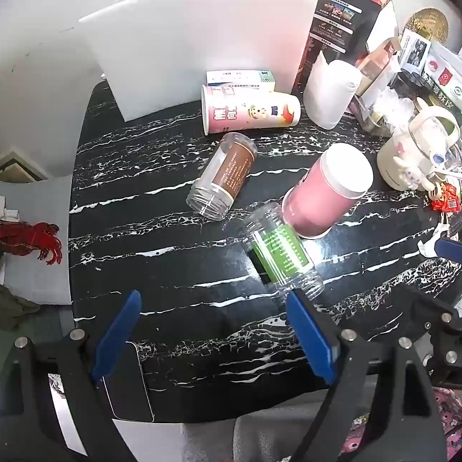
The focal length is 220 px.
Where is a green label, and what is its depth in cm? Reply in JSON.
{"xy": [280, 251], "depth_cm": 24.6}
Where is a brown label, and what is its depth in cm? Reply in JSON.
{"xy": [232, 172], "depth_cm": 27.5}
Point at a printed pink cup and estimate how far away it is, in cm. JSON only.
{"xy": [228, 108], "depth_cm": 29.7}
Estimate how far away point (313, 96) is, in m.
0.333
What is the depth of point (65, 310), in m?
0.946
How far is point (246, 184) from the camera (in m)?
0.334
